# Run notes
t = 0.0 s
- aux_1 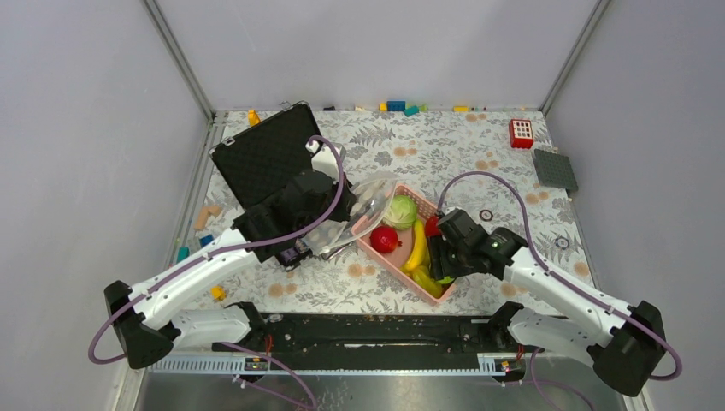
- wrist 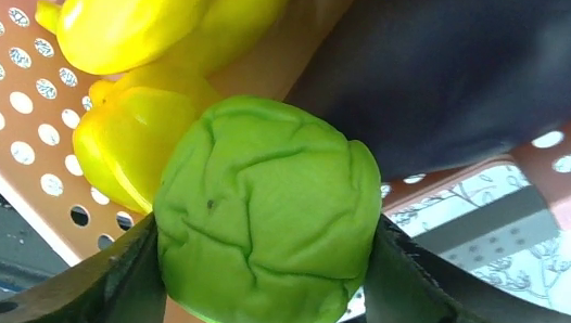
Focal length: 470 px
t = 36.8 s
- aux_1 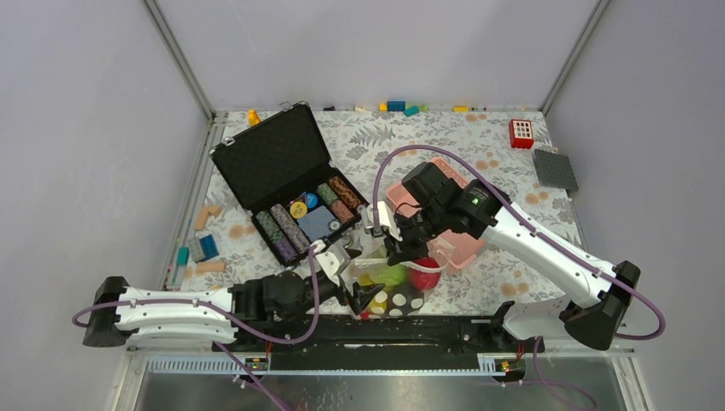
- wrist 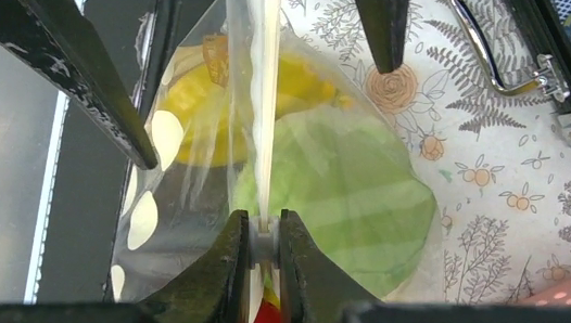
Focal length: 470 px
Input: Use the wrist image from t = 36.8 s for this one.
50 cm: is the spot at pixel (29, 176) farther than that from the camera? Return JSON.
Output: {"answer": false}
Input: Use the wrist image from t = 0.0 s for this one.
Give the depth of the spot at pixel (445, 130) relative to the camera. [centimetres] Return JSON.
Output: {"answer_cm": 13.8}
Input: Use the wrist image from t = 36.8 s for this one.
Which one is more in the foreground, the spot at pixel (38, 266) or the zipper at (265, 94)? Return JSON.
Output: {"answer": "zipper at (265, 94)"}
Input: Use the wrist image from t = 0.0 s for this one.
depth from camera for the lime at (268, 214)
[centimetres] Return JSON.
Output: {"answer_cm": 11.2}
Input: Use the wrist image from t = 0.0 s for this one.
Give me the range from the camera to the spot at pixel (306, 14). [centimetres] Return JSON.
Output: {"answer_cm": 19.0}
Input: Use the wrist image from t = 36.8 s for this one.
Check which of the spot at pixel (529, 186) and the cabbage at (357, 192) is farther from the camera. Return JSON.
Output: {"answer": "spot at pixel (529, 186)"}
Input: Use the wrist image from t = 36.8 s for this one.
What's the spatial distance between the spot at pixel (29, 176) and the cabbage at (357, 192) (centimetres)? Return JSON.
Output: {"answer_cm": 30.7}
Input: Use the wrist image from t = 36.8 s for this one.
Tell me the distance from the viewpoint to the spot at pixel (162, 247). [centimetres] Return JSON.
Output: {"answer_cm": 19.6}
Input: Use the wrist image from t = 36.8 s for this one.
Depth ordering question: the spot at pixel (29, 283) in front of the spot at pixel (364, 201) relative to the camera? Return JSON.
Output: {"answer": false}
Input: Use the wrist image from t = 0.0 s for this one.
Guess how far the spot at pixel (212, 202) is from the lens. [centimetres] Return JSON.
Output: {"answer_cm": 11.4}
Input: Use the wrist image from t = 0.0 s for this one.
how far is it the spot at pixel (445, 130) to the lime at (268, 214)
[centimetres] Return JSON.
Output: {"answer_cm": 6.1}
